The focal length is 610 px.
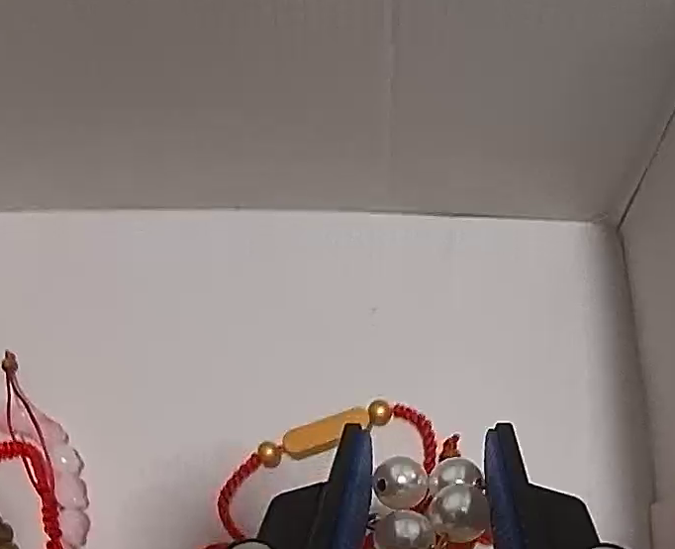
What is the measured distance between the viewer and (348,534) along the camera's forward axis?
0.086m

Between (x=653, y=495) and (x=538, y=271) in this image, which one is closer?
(x=653, y=495)

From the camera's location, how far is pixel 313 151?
21.3 centimetres

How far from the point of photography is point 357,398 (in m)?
0.203

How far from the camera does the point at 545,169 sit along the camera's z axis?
0.679 feet

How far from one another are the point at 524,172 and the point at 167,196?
0.461 feet

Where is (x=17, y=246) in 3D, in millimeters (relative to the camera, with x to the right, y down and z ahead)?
(-146, -14, 249)

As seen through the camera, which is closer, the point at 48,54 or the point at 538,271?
the point at 48,54

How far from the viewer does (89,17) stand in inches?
6.57

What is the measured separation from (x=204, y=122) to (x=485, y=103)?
9.5 centimetres

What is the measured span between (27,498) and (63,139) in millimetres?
133

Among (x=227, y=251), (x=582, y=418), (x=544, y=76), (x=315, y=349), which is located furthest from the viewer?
(x=227, y=251)

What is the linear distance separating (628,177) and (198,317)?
0.167 meters

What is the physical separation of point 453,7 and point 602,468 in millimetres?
153

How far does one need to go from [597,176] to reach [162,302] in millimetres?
169

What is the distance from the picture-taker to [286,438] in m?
0.194

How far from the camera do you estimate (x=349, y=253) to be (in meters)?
0.232

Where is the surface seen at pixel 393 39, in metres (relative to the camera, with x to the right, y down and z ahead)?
(0.015, -0.068, 0.168)

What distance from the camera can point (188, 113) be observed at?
201 millimetres

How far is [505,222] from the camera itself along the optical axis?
0.233m

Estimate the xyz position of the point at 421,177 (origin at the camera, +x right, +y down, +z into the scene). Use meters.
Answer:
(0.030, -0.035, 0.220)

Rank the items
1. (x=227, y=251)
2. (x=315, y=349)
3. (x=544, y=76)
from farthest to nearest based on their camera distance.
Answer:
(x=227, y=251) → (x=315, y=349) → (x=544, y=76)
